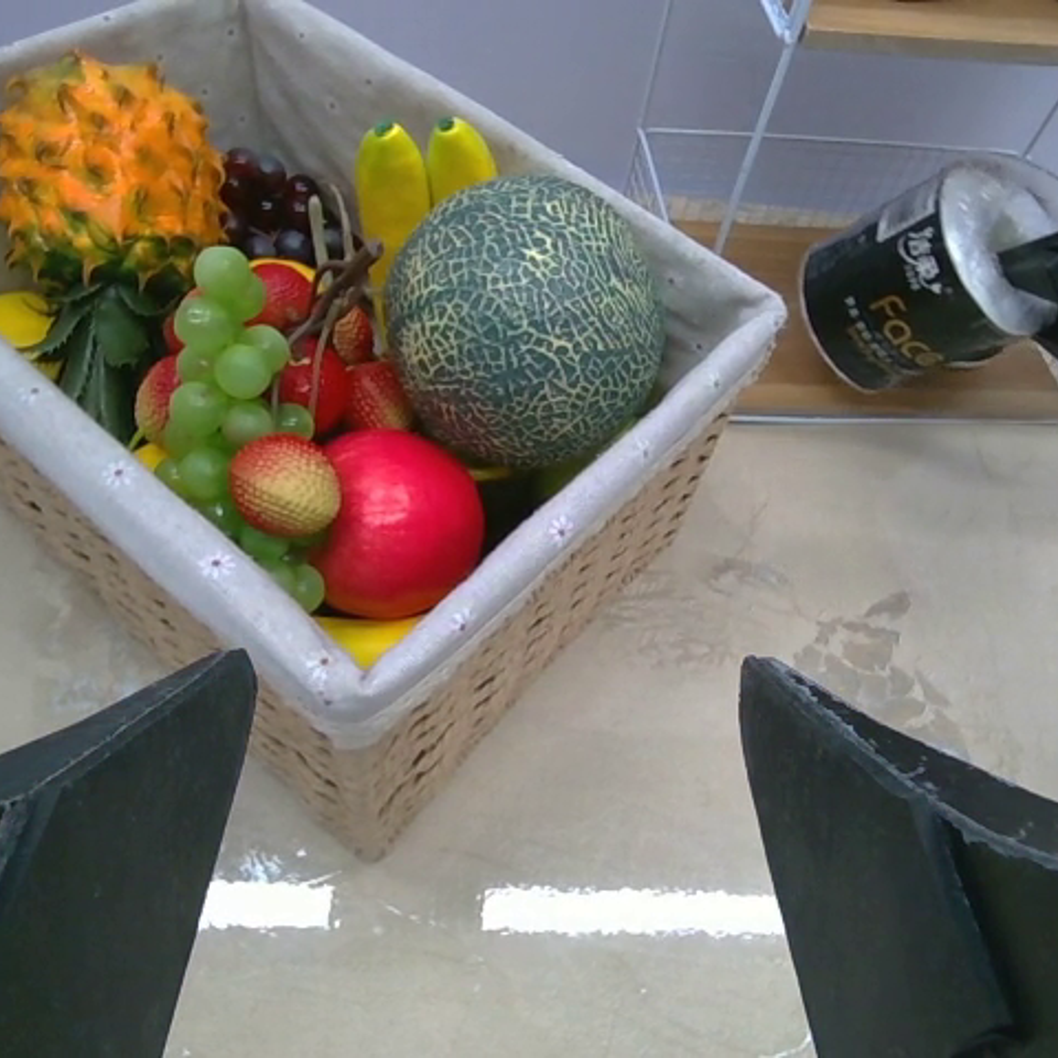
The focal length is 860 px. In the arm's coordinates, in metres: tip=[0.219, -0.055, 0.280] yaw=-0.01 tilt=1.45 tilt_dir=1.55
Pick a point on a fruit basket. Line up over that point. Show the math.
Fruit basket: at (366, 743)
Spot straight below the gripper: (452, 947)
Offset right in the picture ≈ -0.031 m
Offset up in the picture ≈ 0.034 m
Picture right, in the arm's axes = (cos(yaw), sin(yaw)) = (cos(-0.01), sin(-0.01)) = (1.000, -0.010)
Picture up, in the arm's axes = (-sin(yaw), cos(yaw)) = (0.010, 1.000)
Move = offset right × picture right + offset up × picture up = -0.031 × (1.000, -0.010) + 0.034 × (0.010, 1.000) = (-0.031, 0.034) m
Target = tip + move = (0.219, -0.055) + (-0.031, 0.034) = (0.188, -0.021) m
Distance to move = √((-0.031)² + 0.034²) = 0.046 m
Lined up to begin with (within 0.02 m)? 0.046 ≥ 0.02, so no
